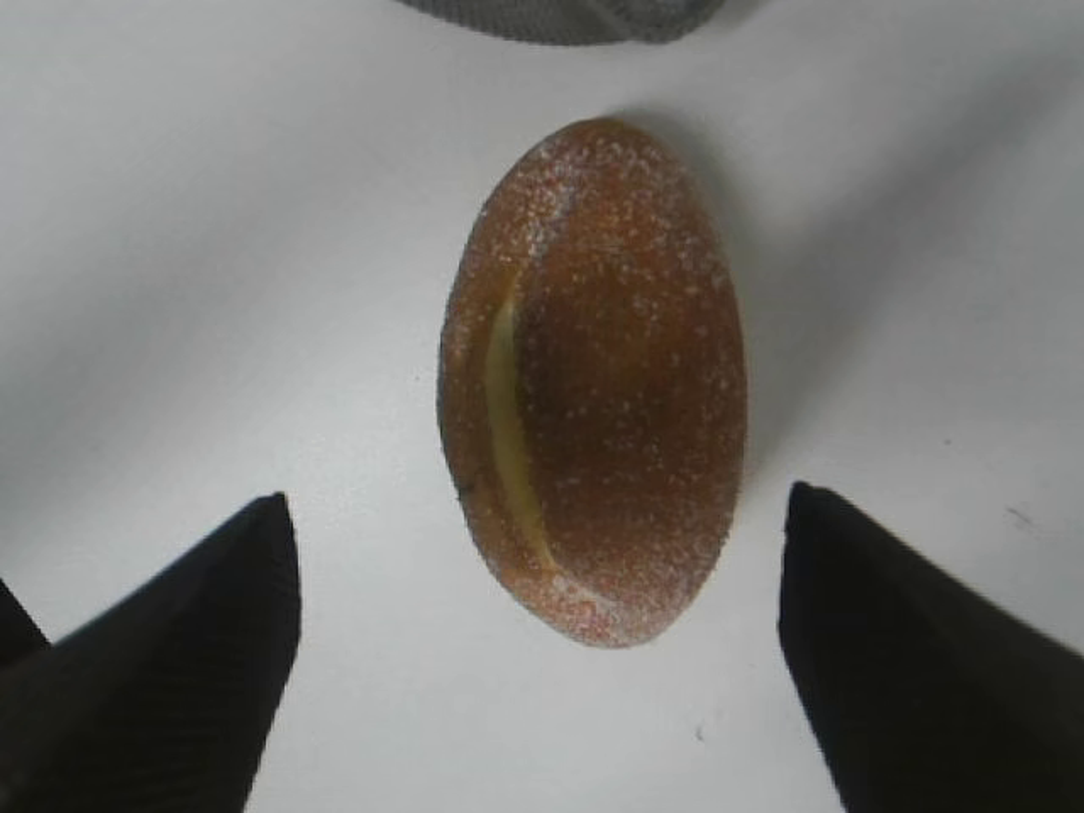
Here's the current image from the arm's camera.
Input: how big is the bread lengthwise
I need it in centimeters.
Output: 10.9 centimetres
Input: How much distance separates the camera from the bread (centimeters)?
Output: 15.3 centimetres
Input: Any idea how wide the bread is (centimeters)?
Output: 6.0 centimetres
